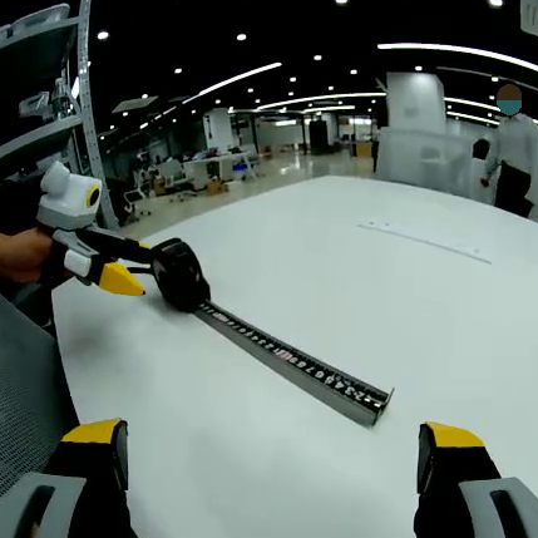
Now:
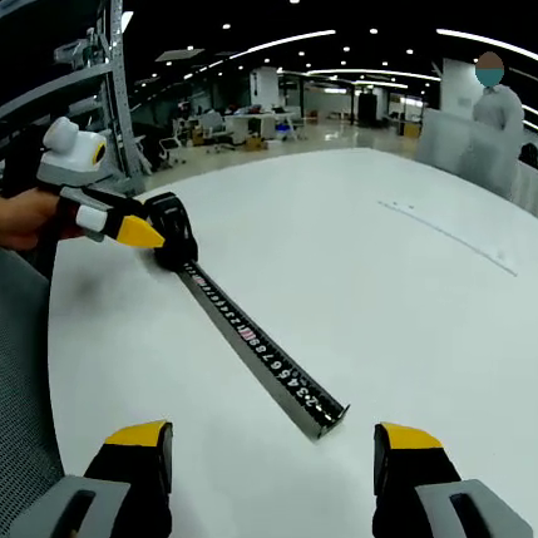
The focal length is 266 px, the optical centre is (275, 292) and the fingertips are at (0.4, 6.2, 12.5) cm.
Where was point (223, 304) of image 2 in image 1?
[252, 333]
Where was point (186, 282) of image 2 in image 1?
[206, 321]
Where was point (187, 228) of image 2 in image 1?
[198, 271]
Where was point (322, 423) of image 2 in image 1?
[376, 410]
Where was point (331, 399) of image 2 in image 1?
[375, 390]
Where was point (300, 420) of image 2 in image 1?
[353, 414]
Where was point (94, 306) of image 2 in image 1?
[111, 349]
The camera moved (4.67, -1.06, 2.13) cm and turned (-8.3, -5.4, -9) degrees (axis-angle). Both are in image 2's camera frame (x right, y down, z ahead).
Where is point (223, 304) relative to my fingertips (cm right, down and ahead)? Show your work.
In image 1: (252, 333)
Lens distortion: small
Without the rotation = (252, 333) rotated by (8.3, 5.4, 9) degrees = (274, 292)
Shift in x = 274 - 223 = 51 px
Pixels from centre = 274 - 275 = -1 px
Depth = (focal length · move right - pixels from centre · move ahead) / shift = (266 · 4.67 - (-1) · 2.13) / 51 = (1242.22 - (-2.13)) / 51 = 1244.35 / 51 = 24.4 cm
Right of the camera = (x - centre x) · depth / focal length = (223 - 275) · 24.4 / 266 = -4.8 cm
Down from the camera = (y - centre y) · depth / focal length = (304 - 292) · 24.4 / 266 = 1.1 cm
Offset = (right, down, depth) - fingertips = (-4.8, 1.1, 24.4) - (0.4, 6.2, 12.5) = (-5.2, -5.1, 11.9) cm
Is that point where the fingertips would close? no
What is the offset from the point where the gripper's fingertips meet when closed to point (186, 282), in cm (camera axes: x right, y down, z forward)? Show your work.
In image 1: (206, 321)
Lens distortion: small
Without the rotation = (206, 321) rotated by (8.3, 5.4, 9) degrees = (232, 273)
Shift in x = 232 - 186 = 46 px
Pixels from centre = 232 - 275 = -43 px
Depth = (focal length · move right - pixels from centre · move ahead) / shift = (266 · 4.67 - (-43) · 2.13) / 46 = (1242.22 - (-91.59)) / 46 = 1333.81 / 46 = 29.0 cm
Right of the camera ≈ -10.0 cm
Down from the camera ≈ -1.1 cm
Offset = (right, down, depth) - fingertips = (-10.0, -1.1, 29.0) - (0.4, 6.2, 12.5) = (-10.4, -7.3, 16.5) cm
Is that point where the fingertips would close? no
